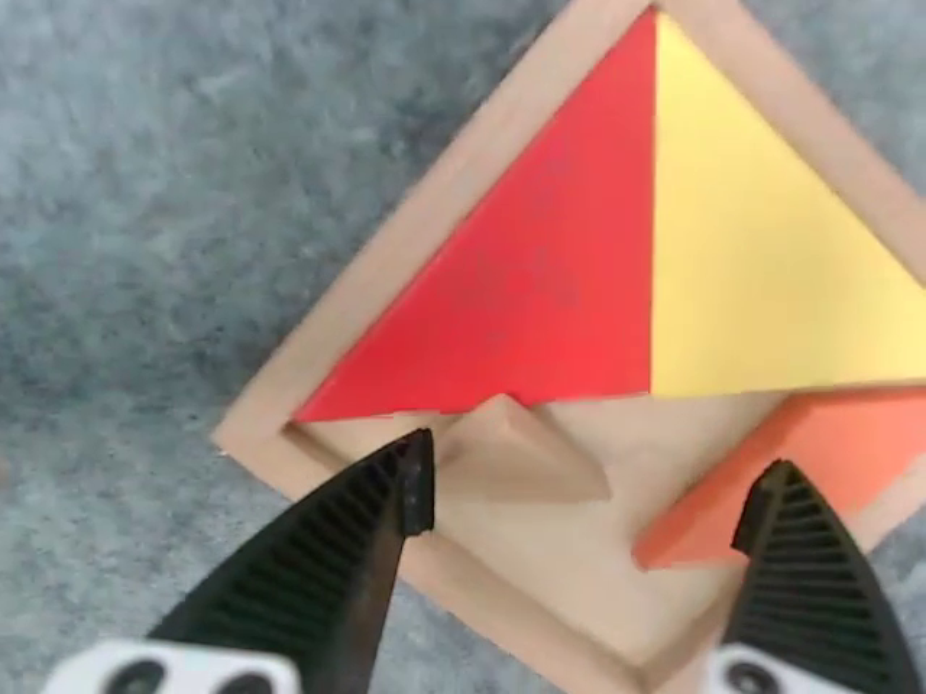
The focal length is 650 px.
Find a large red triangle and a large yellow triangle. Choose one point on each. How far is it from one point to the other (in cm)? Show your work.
Large red triangle: at (528, 310), depth ≈ 12.2 cm
Large yellow triangle: at (779, 295), depth ≈ 12.3 cm
Offset in the image plane ≈ 4.7 cm
Depth offset = 12.3 - 12.2 = 0.1 cm
Straight-line distance = sqrt(offset in the image plane^2 + depth offset^2) = sqrt(4.7^2 + 0.1^2) = 4.7 cm
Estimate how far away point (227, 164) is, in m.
0.120
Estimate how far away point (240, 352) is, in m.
0.130
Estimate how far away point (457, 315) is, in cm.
12.2
